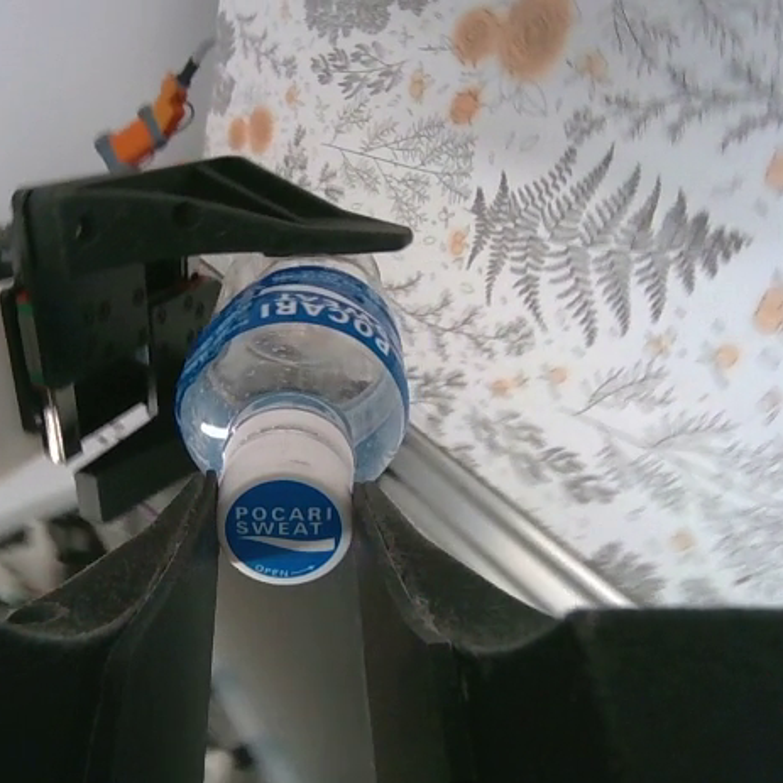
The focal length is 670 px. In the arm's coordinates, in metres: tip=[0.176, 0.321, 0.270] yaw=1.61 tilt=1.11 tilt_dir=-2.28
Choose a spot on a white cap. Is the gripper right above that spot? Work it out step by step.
White cap: pixel (286, 472)
Spot straight below the gripper: (777, 379)
Error right in the picture ≈ 0.012 m (as if seen from straight overhead; perspective puts the point's pixel left of the landing spot)
Error up in the picture ≈ 0.009 m (as if seen from straight overhead; perspective puts the point's pixel below the landing spot)
Picture right, in the arm's axes = (cos(yaw), sin(yaw)) = (cos(1.61), sin(1.61)) = (-0.039, 0.999)
Picture up, in the arm's axes = (-sin(yaw), cos(yaw)) = (-0.999, -0.039)
Move = error right × picture right + error up × picture up = 0.012 × (-0.039, 0.999) + 0.009 × (-0.999, -0.039) = (-0.009, 0.012) m
New position = tip + move = (0.176, 0.321) + (-0.009, 0.012) = (0.167, 0.333) m
Length of the move = √((-0.009)² + 0.012²) = 0.015 m
Lined up (within 0.02 m)? 0.015 < 0.02, so yes
